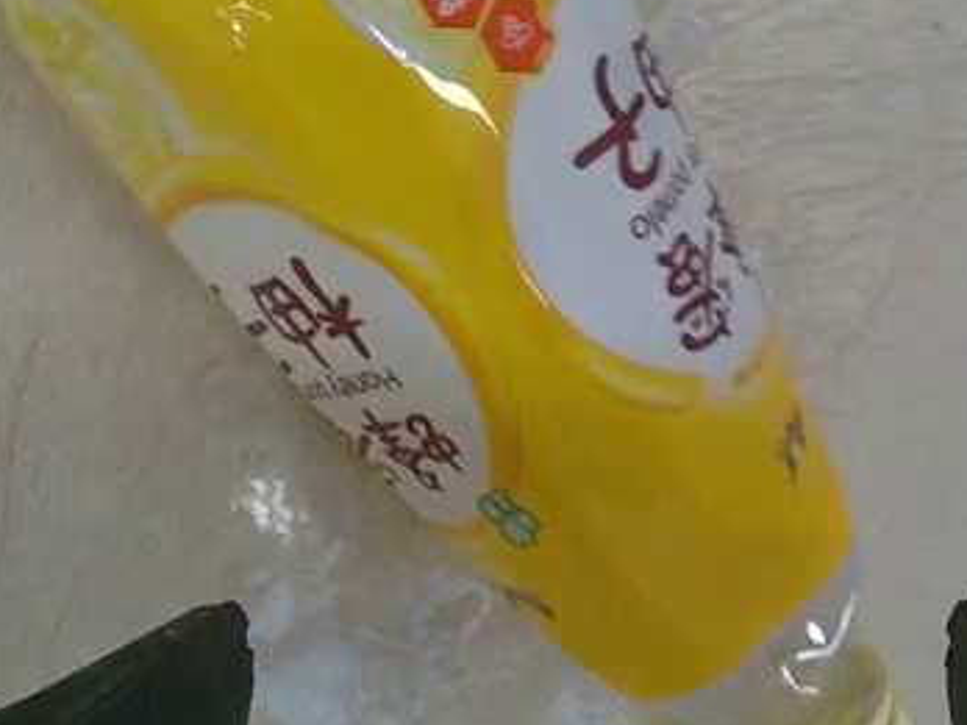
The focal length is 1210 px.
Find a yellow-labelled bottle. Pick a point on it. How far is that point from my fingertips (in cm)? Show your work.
Where the fingertips would meet: at (590, 698), depth ≈ 14.8 cm
Yellow-labelled bottle: at (432, 220), depth ≈ 12.9 cm
Ahead = object depth − fingertip depth = 12.9 − 14.8 = -1.9 cm
Right of the fingertips ≈ -1.7 cm
Down from the fingertips ≈ -5.4 cm
Distance = √(ahead² + right² + down²) = √((-1.9)² + (-1.7)² + (-5.4)²) = 6.0 cm
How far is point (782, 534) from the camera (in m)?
0.164
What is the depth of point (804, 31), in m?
0.216
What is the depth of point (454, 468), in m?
0.150
